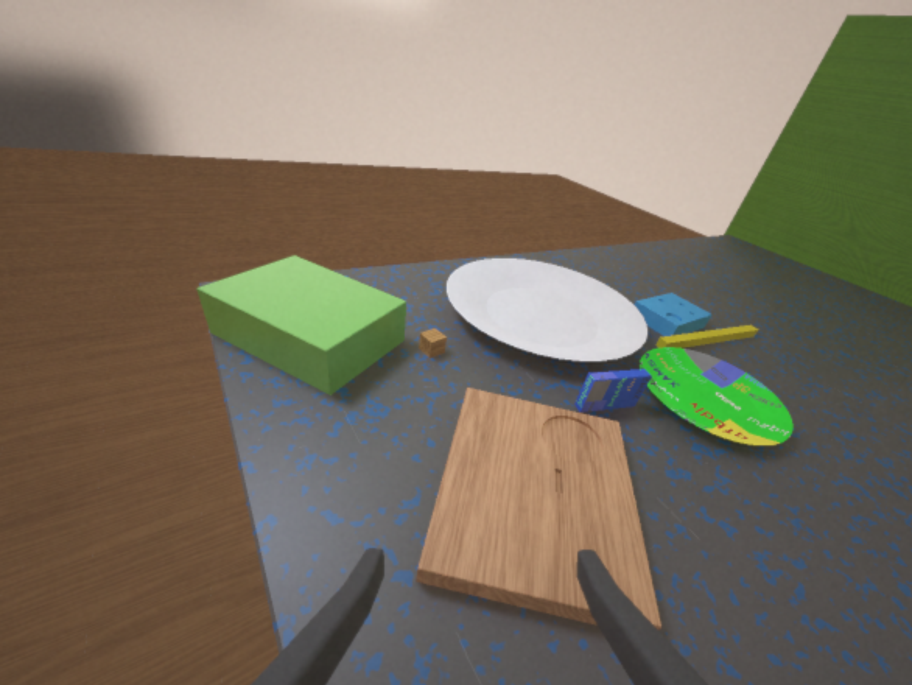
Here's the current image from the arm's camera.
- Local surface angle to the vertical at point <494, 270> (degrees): 65°
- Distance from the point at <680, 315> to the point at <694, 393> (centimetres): 15 cm
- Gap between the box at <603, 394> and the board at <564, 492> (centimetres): 2 cm
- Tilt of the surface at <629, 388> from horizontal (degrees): 90°
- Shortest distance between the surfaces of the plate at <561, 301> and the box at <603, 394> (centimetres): 3 cm
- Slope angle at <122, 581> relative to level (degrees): 0°
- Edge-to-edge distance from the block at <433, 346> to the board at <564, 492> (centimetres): 7 cm
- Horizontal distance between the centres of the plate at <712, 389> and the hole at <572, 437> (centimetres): 20 cm
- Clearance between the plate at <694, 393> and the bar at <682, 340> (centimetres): 1 cm
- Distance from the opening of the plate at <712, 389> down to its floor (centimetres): 1 cm
